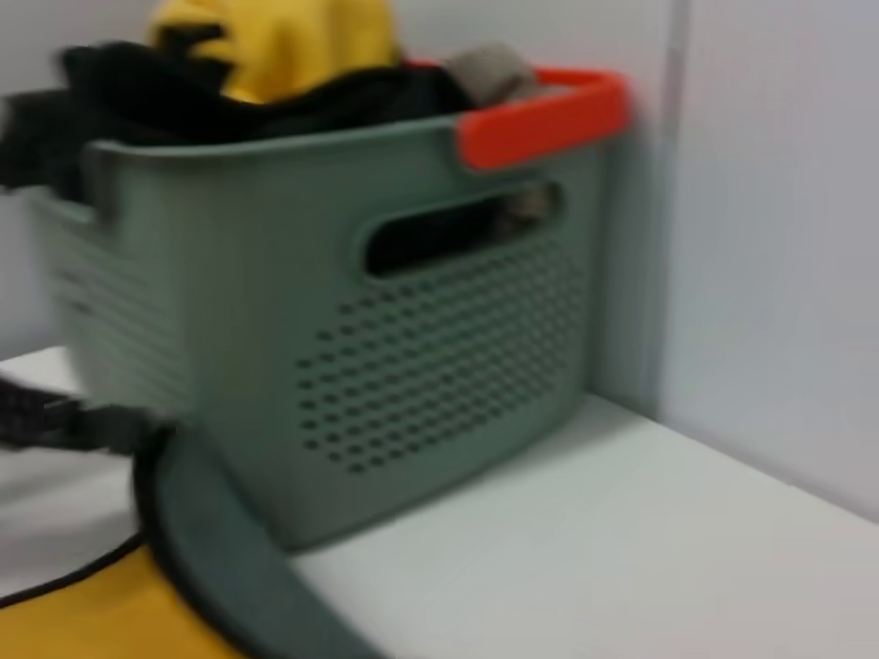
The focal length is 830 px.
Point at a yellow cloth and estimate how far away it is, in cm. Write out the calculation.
Position in the image: (284, 47)
Opposite edges: (192, 51), (396, 51)
Apparent size = 396 − 192 = 204 px
Actual size ≈ 12.1 cm
Distance from the camera = focal length × actual size ÷ apparent size = 830 × 12.1 ÷ 204 = 49.2 cm
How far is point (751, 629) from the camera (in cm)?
35.5
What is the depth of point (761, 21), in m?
0.40
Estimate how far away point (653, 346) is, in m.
0.51
